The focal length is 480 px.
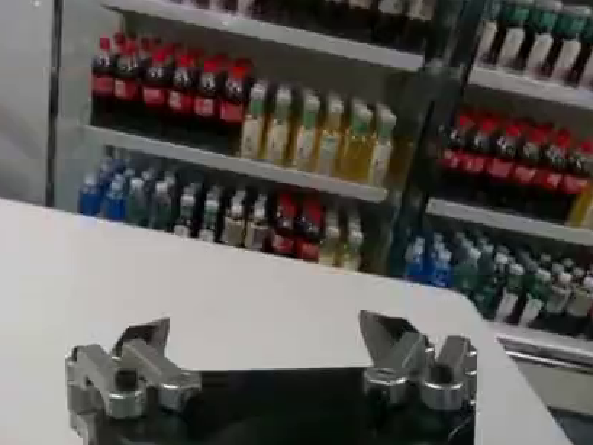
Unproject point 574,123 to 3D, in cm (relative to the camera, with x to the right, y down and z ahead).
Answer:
(90.1, -32.0, 163.3)

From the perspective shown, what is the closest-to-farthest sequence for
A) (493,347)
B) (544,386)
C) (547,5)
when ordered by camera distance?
(493,347), (547,5), (544,386)

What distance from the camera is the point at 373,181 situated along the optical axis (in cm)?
137.0

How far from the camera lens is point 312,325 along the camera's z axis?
516 mm

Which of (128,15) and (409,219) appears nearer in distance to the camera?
(409,219)

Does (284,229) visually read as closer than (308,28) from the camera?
No

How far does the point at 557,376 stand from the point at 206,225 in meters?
1.11

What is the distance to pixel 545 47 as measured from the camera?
1277 millimetres

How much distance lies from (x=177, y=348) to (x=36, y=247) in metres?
0.23

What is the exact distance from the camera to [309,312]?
53.9 cm

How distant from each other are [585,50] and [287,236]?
91.8cm

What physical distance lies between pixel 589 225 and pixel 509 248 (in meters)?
0.23

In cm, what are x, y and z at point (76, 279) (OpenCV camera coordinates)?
(-23.3, 6.0, 48.9)

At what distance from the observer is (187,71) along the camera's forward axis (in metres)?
1.28

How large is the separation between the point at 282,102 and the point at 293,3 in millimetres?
250

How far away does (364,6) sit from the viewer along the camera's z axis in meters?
1.24

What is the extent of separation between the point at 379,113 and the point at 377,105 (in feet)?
0.24

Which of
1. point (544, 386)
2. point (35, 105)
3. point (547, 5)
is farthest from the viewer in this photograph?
point (35, 105)

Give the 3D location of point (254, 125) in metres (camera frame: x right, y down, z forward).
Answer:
(-0.117, -0.265, 1.312)

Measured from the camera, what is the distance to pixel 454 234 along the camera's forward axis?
154.6cm

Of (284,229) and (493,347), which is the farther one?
(284,229)

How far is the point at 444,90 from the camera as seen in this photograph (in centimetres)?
118.2

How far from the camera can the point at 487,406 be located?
459 mm
